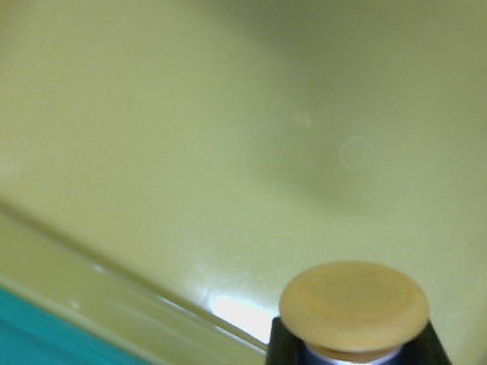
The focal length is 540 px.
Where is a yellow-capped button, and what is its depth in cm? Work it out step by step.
Location: (345, 306)
Endpoints: (280, 307), (428, 307)
Apparent size = 428 - 280 = 148 px
Real size ≈ 4.0 cm
Distance = focal length * real size / apparent size = 540 * 4.0 / 148 = 14.6 cm
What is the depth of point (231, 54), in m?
0.238
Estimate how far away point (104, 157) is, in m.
0.244
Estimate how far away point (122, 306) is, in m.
0.248
